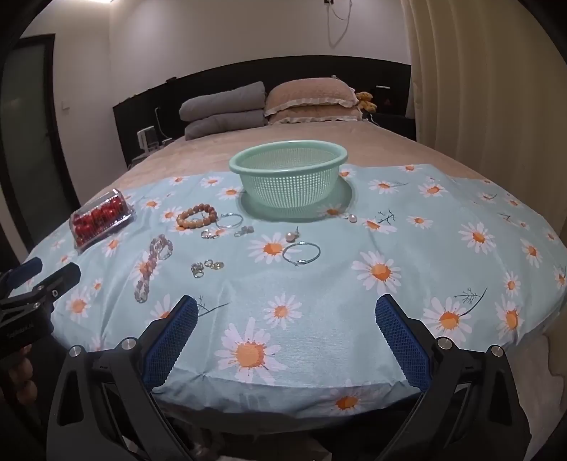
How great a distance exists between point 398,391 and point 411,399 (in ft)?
0.075

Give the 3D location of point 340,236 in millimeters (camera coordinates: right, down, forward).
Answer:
(75, 8, 285)

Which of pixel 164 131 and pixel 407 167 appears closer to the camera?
pixel 407 167

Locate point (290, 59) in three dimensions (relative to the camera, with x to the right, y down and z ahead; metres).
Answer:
(0.060, -1.469, 1.474)

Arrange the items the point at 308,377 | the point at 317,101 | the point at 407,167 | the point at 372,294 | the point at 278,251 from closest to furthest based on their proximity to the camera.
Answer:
the point at 308,377 → the point at 372,294 → the point at 278,251 → the point at 407,167 → the point at 317,101

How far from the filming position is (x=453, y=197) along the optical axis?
1.025 ft

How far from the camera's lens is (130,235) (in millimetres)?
331

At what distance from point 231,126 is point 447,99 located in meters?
1.525

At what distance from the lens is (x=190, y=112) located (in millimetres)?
1339

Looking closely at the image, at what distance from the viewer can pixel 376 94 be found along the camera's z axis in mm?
1585

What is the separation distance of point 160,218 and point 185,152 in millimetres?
707

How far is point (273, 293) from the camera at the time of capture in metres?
0.221

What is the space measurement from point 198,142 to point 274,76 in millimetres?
969

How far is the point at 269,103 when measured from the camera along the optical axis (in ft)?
4.600

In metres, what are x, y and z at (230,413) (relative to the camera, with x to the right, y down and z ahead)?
(-0.051, 0.171, 0.150)

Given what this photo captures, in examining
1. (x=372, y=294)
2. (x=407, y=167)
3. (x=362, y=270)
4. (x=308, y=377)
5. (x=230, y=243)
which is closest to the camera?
(x=308, y=377)

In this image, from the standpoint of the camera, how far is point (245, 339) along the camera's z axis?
187 mm

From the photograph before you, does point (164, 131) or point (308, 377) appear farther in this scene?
point (164, 131)

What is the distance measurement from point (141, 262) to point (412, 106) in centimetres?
215.4

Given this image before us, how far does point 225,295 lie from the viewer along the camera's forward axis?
22.4 centimetres

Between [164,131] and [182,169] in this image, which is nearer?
[182,169]

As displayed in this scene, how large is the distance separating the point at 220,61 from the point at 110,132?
137.1 cm

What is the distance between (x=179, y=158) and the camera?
84.7 cm
